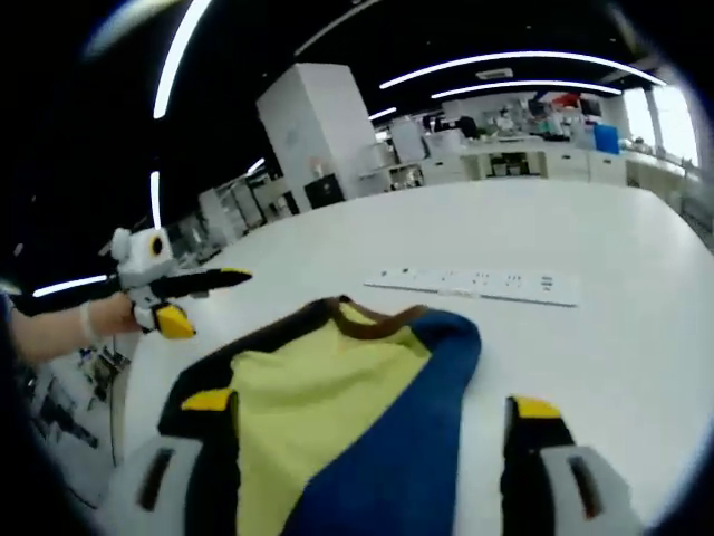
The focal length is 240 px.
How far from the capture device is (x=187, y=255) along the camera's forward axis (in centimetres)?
443.5

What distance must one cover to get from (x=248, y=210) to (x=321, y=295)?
6.256 m

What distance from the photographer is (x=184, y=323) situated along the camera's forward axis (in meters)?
0.160

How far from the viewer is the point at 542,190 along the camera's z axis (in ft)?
1.507

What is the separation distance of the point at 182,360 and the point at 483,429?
1.719ft

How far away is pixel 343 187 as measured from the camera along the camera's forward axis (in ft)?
8.276

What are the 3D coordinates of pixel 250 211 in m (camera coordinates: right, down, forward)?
(-3.150, -2.034, 5.436)

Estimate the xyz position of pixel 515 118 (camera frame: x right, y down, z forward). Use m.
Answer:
(3.301, -3.798, 3.445)

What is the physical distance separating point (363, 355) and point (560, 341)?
19.3 centimetres

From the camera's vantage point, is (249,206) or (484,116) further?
(249,206)

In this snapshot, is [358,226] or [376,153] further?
[376,153]

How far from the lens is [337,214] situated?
34.64 inches

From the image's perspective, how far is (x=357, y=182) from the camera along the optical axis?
2.626m

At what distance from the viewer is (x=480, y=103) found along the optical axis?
12.736 ft

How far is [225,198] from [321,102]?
416.0 centimetres

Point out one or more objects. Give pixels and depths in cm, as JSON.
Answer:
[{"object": "power strip", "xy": [479, 283], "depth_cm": 26.5}]

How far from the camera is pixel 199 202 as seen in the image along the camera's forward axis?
14.724 ft

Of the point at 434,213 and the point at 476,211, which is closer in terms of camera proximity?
the point at 476,211
